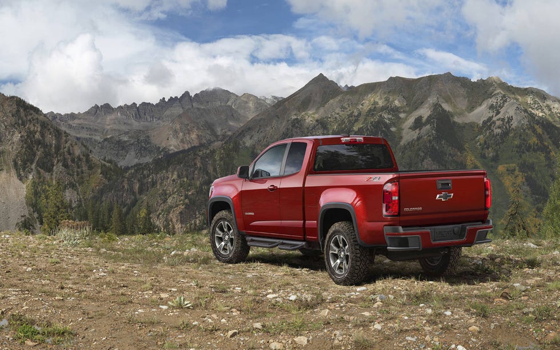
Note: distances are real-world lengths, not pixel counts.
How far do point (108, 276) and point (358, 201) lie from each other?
4.91 m

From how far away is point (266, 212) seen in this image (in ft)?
31.5

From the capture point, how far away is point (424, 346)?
15.5 ft

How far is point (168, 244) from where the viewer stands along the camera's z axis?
1448 centimetres

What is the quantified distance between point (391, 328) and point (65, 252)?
9.35 m

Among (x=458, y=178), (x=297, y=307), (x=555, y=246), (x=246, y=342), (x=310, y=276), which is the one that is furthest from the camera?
(x=555, y=246)

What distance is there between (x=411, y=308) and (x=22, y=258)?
857 centimetres

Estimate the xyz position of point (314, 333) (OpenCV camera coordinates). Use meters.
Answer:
(0.39, 1.81, 5.19)

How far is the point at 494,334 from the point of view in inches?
197

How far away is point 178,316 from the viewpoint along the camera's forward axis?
19.6 feet

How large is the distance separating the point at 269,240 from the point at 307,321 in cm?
398

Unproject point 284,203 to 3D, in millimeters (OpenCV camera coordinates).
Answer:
(86, 572, 9102)

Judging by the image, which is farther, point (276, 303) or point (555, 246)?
point (555, 246)

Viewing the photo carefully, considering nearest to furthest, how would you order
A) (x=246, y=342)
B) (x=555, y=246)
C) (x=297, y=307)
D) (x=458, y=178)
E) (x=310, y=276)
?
(x=246, y=342)
(x=297, y=307)
(x=458, y=178)
(x=310, y=276)
(x=555, y=246)

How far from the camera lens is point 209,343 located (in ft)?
16.4

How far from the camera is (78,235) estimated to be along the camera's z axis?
1507cm

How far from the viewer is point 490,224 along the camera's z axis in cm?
787

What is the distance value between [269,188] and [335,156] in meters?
1.54

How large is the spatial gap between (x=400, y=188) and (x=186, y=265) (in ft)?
18.0

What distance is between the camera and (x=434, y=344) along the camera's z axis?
4773 mm

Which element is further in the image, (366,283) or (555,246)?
(555,246)

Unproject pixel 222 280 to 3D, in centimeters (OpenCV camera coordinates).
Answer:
(-108, 197, 853)
